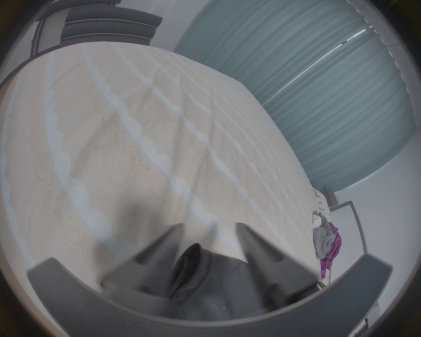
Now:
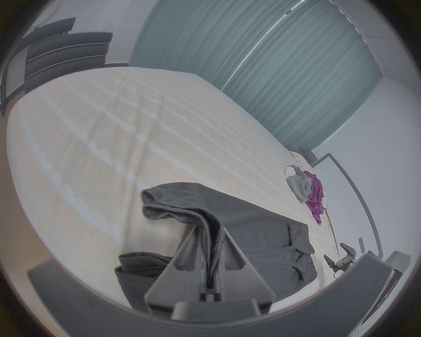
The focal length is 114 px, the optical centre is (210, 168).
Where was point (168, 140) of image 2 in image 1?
[221, 193]
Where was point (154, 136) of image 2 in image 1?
[200, 184]
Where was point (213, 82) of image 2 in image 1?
[255, 95]
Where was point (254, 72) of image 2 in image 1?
[300, 96]
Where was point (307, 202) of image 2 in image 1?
[322, 258]
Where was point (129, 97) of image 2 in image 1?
[167, 92]
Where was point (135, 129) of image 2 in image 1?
[170, 164]
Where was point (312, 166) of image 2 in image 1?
[331, 210]
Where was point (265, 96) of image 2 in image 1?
[305, 124]
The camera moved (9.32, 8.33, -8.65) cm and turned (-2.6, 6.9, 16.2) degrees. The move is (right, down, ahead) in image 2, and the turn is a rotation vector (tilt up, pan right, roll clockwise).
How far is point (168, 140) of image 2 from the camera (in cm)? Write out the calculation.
In image 1: (221, 193)
Lens distortion: small
With the camera's turn undone = (221, 193) rotated by (2.6, -6.9, -16.2) degrees = (213, 185)
Shift in x = 213 - 168 = 45 px
Pixels from centre = 213 - 210 = 3 px
Depth = (focal length * move right - pixels from centre * move ahead) / shift = (114 * 9.32 - 3 * (-8.65)) / 45 = (1062.48 - (-25.95)) / 45 = 1088.43 / 45 = 24.2 cm
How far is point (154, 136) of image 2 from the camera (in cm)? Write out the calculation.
In image 1: (200, 184)
Lens distortion: too large to triangulate
Estimated depth ≈ 21.5 cm
